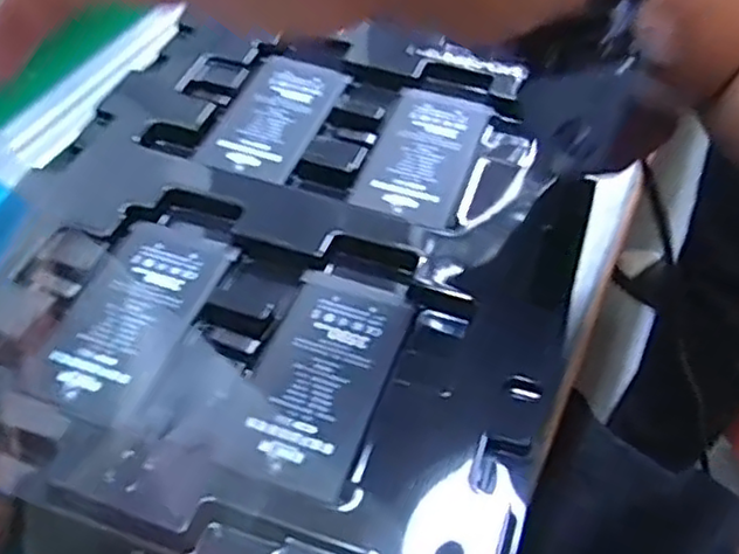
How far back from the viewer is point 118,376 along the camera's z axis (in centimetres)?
25.1

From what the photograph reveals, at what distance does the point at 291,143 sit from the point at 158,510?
177mm

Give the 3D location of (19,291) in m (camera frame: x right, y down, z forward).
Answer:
(-0.126, 0.005, 0.272)

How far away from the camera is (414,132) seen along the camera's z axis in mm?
346

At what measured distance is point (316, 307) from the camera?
0.906 ft

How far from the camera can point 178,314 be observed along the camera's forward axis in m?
0.270

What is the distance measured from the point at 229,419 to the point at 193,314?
4.6cm

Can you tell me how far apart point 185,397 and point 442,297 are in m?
0.099

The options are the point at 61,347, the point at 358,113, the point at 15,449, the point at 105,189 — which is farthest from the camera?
the point at 358,113

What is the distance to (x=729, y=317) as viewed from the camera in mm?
835

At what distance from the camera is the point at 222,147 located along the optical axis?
335mm

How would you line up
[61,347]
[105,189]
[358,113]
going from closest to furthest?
[61,347]
[105,189]
[358,113]

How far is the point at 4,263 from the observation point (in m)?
0.279

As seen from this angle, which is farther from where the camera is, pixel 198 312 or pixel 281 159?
pixel 281 159

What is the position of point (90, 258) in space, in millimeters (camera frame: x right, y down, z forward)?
(-106, -7, 287)

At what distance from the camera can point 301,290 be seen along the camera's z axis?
28.3 cm

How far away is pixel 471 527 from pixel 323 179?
167mm

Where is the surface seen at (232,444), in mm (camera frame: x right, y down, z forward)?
(-43, 52, 236)

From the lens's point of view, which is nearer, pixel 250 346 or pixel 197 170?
pixel 250 346

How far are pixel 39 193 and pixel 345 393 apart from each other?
153 millimetres

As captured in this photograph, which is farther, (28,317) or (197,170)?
(197,170)

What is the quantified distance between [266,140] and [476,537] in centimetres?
19.9

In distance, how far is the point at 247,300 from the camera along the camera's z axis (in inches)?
10.83
